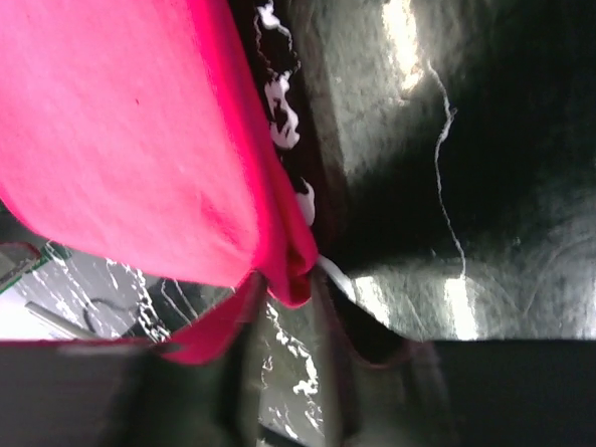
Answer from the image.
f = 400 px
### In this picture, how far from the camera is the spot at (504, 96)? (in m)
0.081 metres

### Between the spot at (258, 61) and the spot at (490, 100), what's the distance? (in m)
0.061 metres

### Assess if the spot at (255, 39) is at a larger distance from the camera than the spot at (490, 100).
Yes

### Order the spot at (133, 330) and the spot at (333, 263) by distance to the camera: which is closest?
The spot at (333, 263)

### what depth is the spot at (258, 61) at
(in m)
0.109 metres

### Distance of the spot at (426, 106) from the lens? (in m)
0.091 metres

